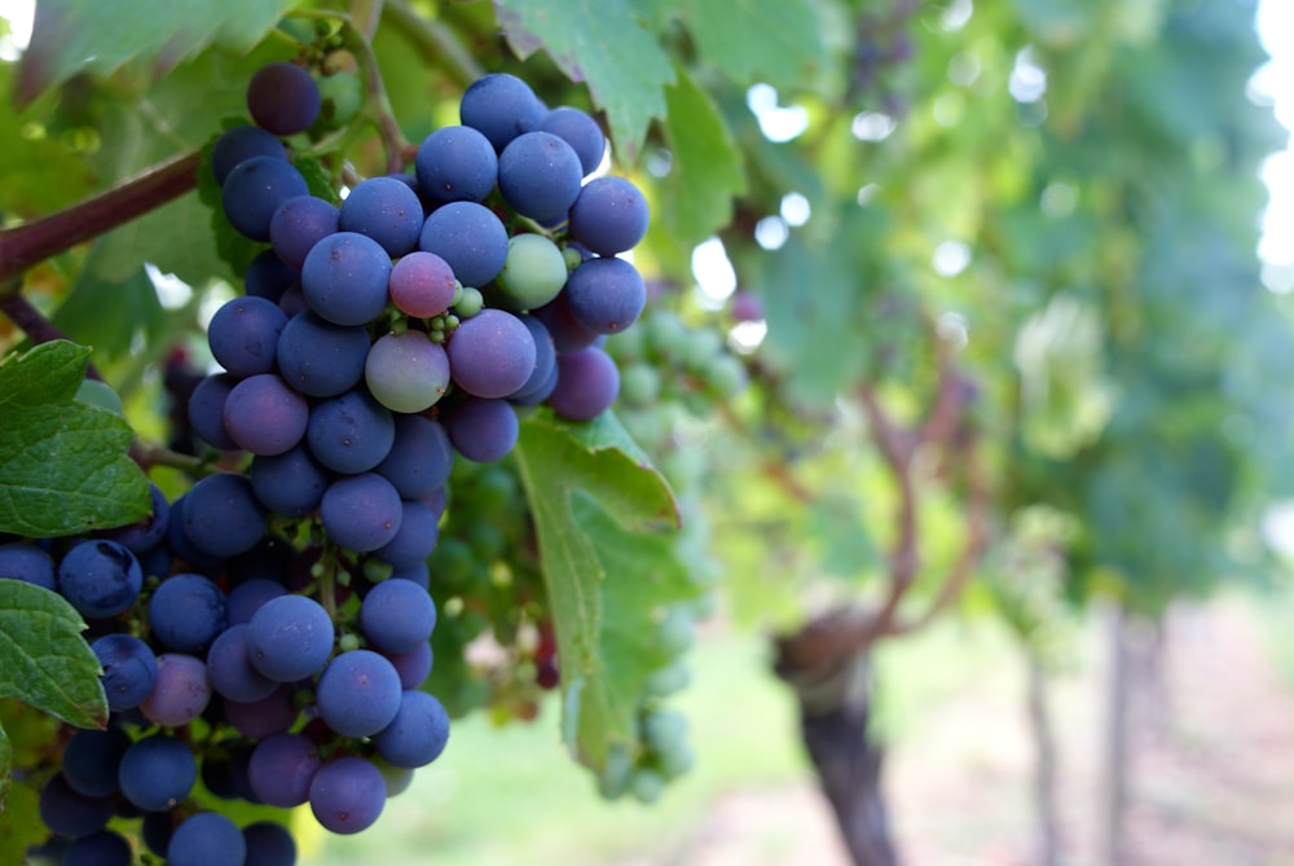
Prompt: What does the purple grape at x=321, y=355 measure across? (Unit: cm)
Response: 1.3 cm

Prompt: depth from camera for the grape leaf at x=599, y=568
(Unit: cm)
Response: 31.0 cm

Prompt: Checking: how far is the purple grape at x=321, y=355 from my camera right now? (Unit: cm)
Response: 25.5 cm

